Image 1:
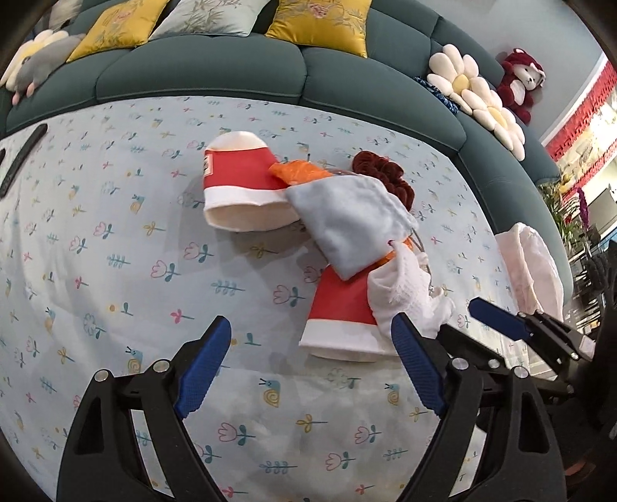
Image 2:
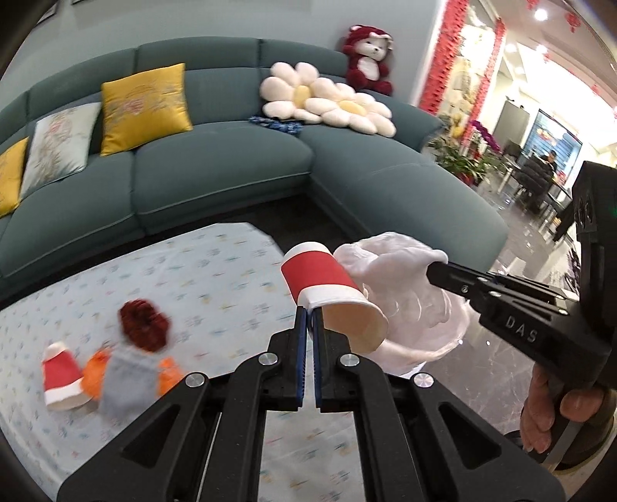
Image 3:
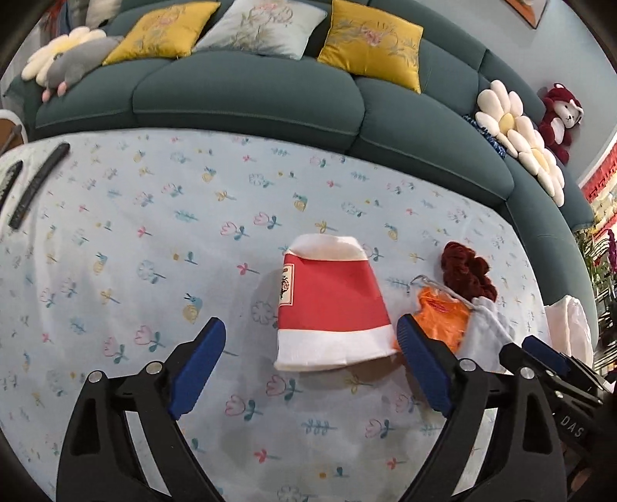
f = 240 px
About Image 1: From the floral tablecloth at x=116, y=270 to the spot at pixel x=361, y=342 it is 7 in.
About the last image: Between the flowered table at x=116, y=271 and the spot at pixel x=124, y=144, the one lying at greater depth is the spot at pixel x=124, y=144.
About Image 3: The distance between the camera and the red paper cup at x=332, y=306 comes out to 5 in.
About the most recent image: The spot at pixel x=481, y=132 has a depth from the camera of 29 in.
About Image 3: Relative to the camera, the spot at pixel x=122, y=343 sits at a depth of 5 in.
